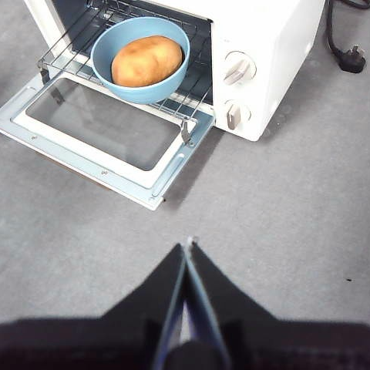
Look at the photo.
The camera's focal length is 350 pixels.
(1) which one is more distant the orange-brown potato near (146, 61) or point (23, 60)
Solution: point (23, 60)
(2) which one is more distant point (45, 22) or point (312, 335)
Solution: point (45, 22)
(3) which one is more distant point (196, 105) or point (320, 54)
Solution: point (320, 54)
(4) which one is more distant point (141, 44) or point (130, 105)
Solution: point (130, 105)
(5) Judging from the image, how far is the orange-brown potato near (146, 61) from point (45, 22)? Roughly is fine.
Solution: 8 inches
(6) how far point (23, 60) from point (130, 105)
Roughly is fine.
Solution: 9 inches
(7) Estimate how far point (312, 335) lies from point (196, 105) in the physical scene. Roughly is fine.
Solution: 18 inches
